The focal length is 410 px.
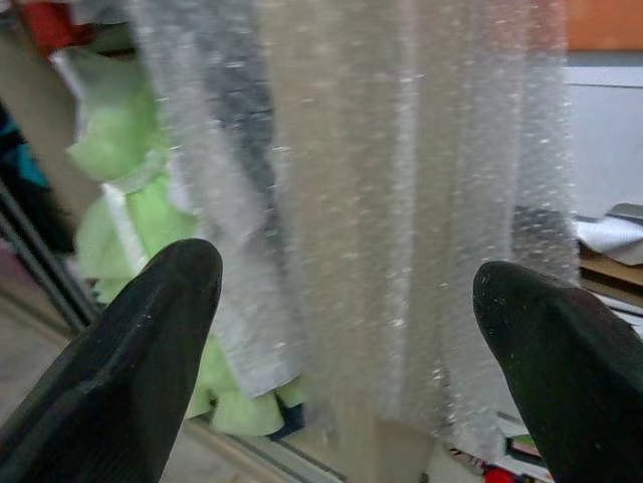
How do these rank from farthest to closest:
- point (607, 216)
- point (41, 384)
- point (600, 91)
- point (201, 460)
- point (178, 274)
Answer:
point (201, 460) → point (607, 216) → point (600, 91) → point (178, 274) → point (41, 384)

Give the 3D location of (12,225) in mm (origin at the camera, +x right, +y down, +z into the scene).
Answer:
(-673, -30, 878)

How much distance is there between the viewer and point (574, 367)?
0.067 metres

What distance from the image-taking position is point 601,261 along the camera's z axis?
46.1cm

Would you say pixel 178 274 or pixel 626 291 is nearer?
pixel 178 274

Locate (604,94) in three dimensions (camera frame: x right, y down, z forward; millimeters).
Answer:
(246, -129, 362)

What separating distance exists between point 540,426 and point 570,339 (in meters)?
0.022

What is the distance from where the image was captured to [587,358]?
0.208 feet

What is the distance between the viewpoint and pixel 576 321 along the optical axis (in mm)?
66

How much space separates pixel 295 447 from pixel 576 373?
2.639 ft

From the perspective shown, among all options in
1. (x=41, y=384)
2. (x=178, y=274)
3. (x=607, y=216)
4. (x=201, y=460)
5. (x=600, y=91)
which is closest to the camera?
(x=41, y=384)

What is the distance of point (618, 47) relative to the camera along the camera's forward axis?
13.37 inches

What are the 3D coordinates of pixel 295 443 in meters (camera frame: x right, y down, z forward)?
(-0.056, 0.383, 0.773)

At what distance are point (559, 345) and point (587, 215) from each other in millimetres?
435

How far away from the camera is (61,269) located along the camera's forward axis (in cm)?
94.0

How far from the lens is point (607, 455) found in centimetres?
6.1

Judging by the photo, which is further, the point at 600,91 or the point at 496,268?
the point at 600,91

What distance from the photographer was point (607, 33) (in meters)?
0.337

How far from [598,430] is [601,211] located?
0.441 m

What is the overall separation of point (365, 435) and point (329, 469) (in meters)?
0.377

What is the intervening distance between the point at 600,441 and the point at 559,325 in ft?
0.058

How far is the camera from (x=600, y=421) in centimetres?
6.2

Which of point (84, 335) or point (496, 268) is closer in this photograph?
point (84, 335)
